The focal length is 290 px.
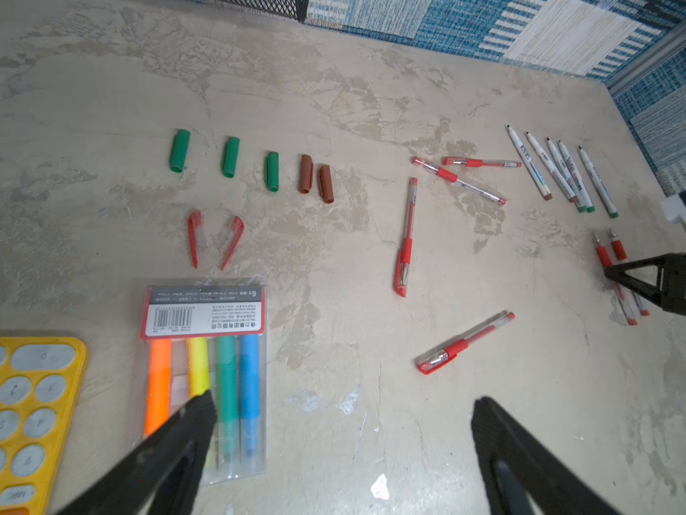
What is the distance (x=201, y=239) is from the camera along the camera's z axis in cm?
27.0

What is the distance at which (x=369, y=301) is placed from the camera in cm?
30.2

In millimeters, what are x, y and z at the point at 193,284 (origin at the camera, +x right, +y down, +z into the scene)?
(-133, 22, 258)

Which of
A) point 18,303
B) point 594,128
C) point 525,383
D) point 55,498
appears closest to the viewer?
point 55,498

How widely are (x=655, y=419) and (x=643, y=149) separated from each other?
0.563 metres

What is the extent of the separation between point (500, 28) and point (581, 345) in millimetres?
504

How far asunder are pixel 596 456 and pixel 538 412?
84 mm

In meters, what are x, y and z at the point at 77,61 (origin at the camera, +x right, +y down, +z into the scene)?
(-0.271, -0.188, 0.291)

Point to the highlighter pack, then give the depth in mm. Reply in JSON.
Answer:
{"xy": [206, 312], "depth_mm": 237}

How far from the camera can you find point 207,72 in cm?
33.3

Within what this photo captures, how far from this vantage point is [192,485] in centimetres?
8.5

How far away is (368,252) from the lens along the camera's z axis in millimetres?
320

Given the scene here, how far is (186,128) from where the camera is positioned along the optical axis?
0.992 feet

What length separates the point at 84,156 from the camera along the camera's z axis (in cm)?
26.4

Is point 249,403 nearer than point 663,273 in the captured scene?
Yes

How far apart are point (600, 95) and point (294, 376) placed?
2.730 feet

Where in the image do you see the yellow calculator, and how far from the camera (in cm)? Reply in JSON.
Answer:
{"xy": [13, 401], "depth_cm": 19.2}

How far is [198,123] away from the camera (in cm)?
30.8

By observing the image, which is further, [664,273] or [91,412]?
[664,273]
